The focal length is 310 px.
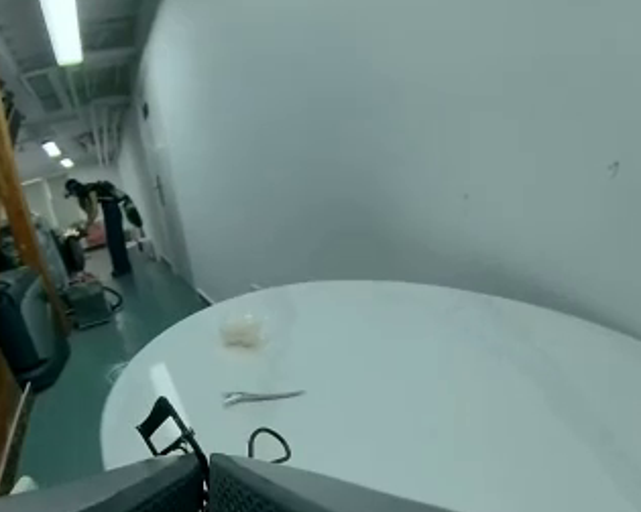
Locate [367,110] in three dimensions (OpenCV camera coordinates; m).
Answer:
(0.120, -0.337, 0.733)

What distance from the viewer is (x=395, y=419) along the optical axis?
0.285m

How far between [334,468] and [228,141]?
139.7 centimetres

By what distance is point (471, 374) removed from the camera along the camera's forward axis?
348 mm

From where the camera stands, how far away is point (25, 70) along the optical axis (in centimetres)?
179.7

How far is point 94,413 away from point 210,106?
1.675 meters

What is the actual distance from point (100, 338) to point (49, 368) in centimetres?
57.1

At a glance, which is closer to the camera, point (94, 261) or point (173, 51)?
point (173, 51)

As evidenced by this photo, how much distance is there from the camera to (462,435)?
0.262m

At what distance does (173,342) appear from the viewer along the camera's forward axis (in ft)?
1.374

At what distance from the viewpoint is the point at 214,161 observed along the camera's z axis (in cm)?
153.8

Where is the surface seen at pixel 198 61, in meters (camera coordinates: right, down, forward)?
(-0.538, -1.009, 1.381)

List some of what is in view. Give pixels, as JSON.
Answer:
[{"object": "black wire clip", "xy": [163, 429]}]

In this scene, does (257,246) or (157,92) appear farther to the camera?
(157,92)

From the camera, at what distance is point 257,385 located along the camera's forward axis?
331 mm

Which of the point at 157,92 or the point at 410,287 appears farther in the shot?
the point at 157,92

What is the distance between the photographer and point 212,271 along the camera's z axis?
6.696ft

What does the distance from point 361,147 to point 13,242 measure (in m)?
2.623
